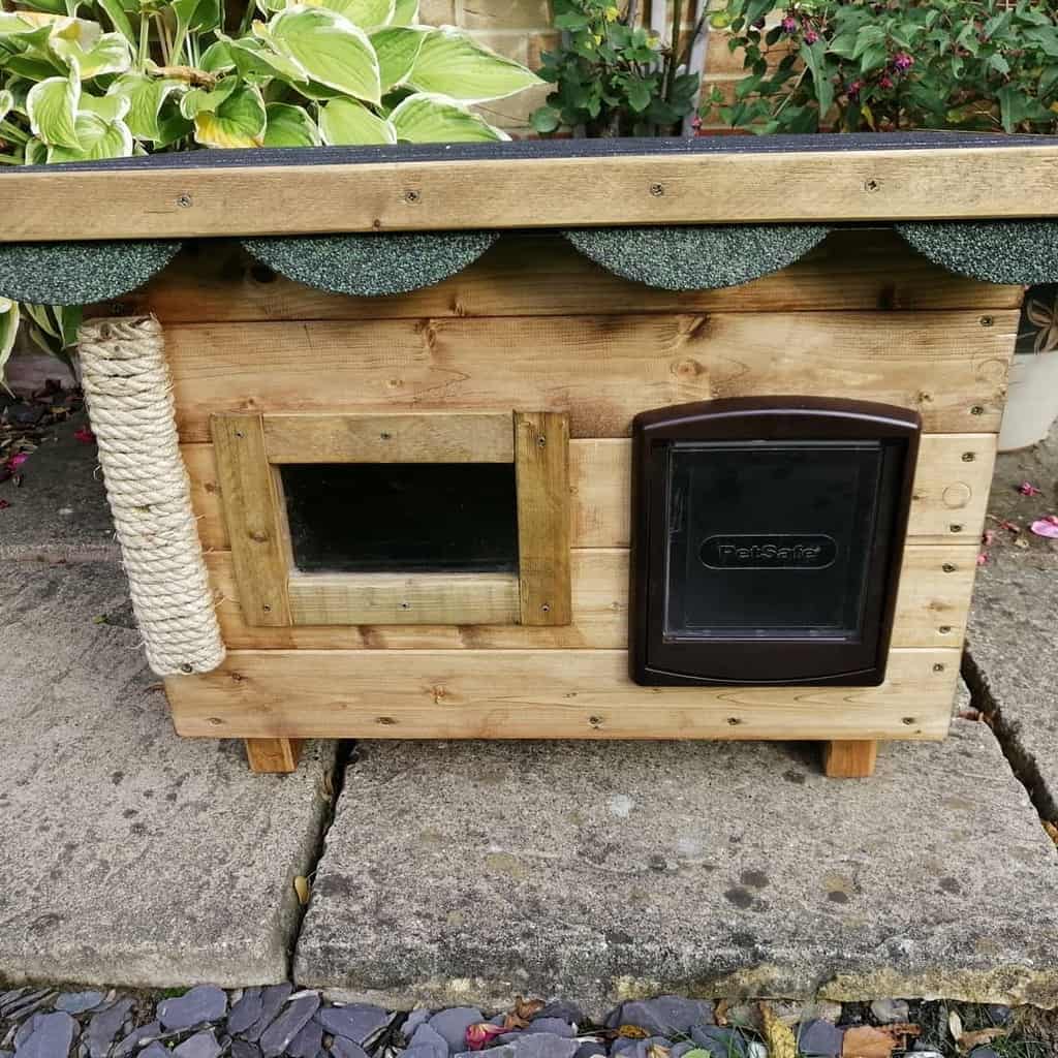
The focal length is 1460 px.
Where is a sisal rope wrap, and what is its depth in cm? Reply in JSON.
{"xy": [148, 491], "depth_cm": 108.0}
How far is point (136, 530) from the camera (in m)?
1.10
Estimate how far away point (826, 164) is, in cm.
94.1
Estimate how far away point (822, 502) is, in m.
1.08
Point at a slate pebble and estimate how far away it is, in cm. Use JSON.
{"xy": [662, 1015], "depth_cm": 106.4}
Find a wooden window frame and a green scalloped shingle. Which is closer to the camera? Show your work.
Wooden window frame: pixel (395, 589), depth ≈ 113.1 cm
Green scalloped shingle: pixel (697, 252), depth ≈ 96.1 cm
Comparison: 96.1 < 113.1
Answer: green scalloped shingle
